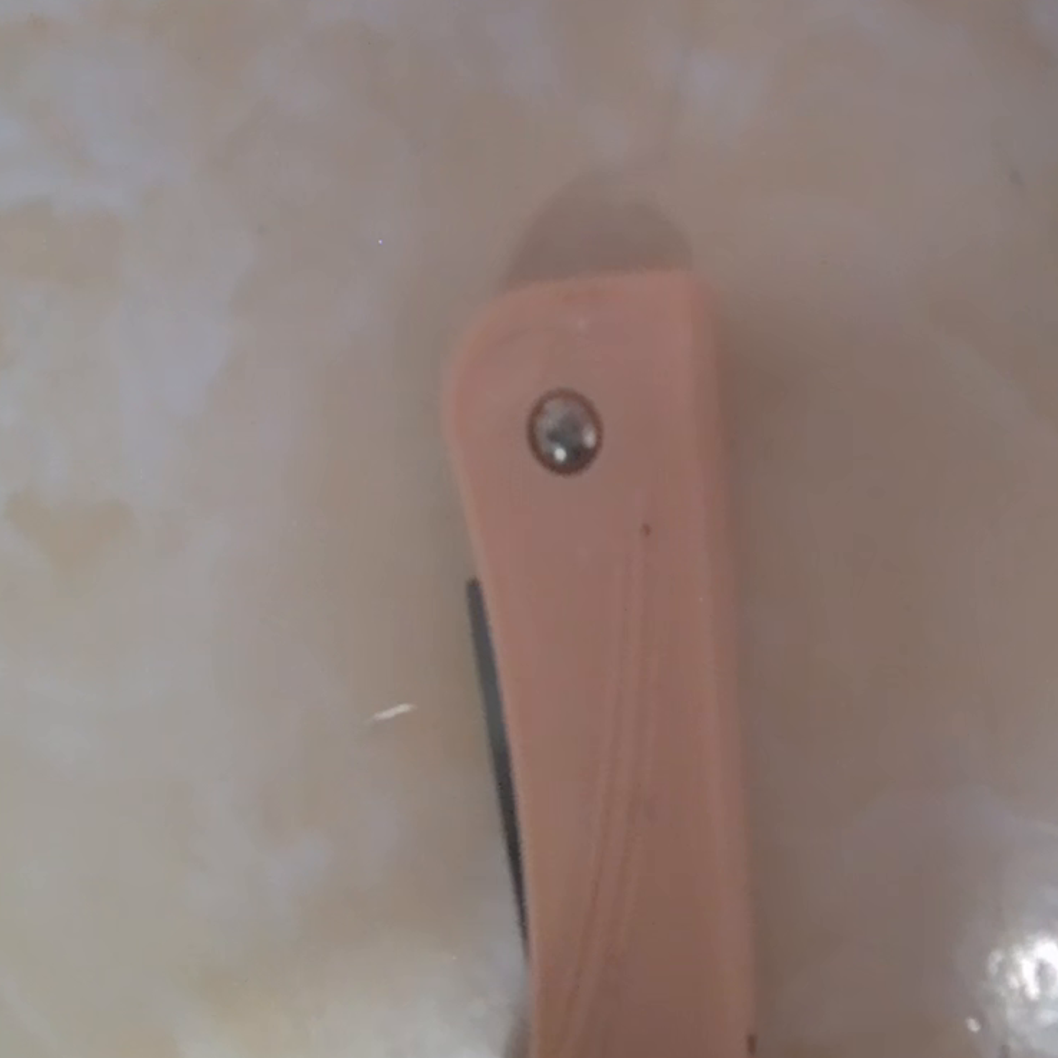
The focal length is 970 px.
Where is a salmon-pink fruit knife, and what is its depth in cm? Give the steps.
Location: (581, 400)
Endpoints: (503, 810), (741, 786)
Size in the image = √((741 - 503)² + (810 - 786)²) = 239 px
True size ≈ 2.2 cm
Depth = focal length · true size / size in the image = 970 · 2.2 / 239 = 8.9 cm
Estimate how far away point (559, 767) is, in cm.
8.6
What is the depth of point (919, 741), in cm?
8.7
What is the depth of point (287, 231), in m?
0.084
